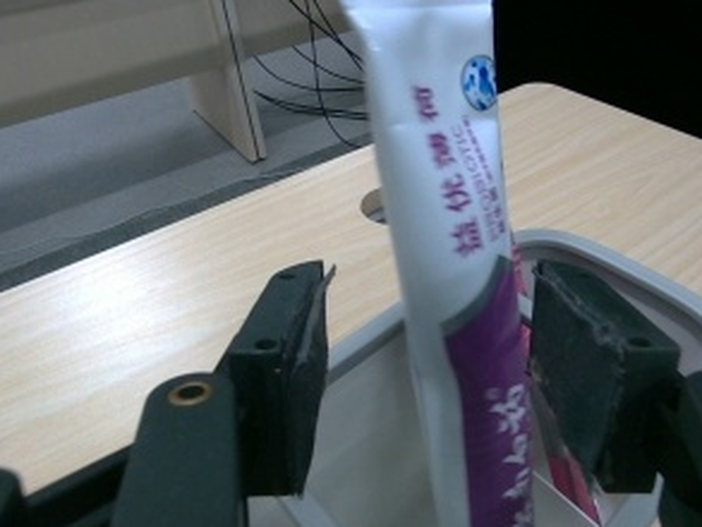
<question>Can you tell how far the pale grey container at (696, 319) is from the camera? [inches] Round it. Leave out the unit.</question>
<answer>5</answer>
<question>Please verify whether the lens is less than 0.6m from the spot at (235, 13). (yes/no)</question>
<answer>no</answer>
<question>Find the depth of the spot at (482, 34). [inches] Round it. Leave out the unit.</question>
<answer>4</answer>
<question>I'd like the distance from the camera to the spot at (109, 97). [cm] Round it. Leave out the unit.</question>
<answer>138</answer>
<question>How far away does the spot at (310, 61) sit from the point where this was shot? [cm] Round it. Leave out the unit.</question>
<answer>203</answer>
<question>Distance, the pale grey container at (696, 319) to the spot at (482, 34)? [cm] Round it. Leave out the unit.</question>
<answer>9</answer>
